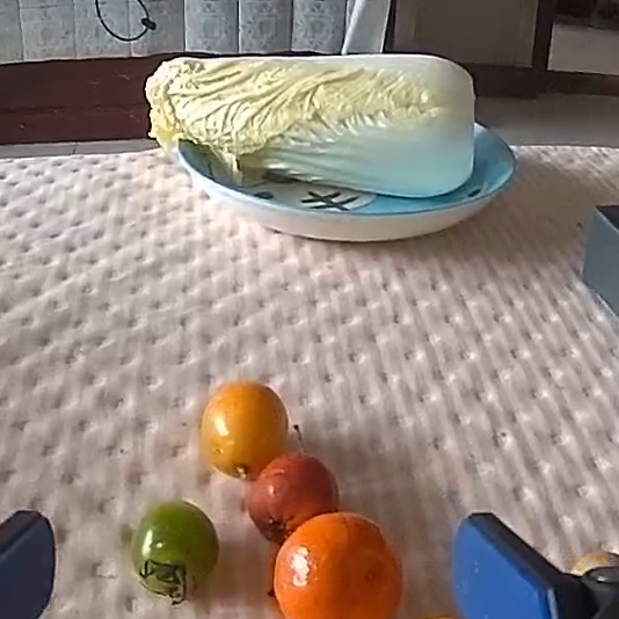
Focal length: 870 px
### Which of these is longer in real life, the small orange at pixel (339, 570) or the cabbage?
cabbage

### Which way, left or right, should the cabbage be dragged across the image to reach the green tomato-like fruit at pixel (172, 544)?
left

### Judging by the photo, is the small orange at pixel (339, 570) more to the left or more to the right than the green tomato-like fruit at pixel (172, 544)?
right

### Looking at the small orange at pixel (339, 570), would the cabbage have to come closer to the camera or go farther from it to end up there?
closer

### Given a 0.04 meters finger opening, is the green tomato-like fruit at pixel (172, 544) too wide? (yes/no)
No

